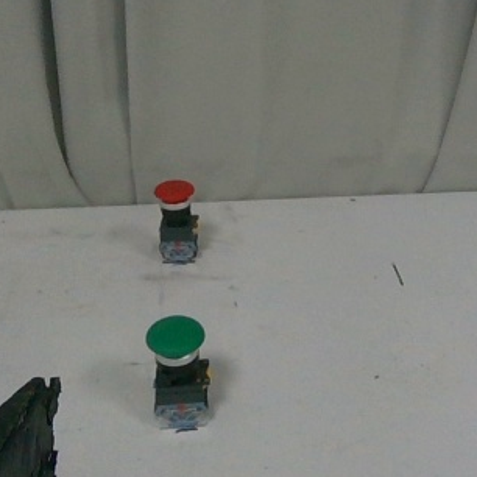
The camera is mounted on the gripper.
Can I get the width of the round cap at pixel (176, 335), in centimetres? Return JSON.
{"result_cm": 3.6}
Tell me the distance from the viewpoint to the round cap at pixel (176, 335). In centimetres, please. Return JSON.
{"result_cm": 40.1}
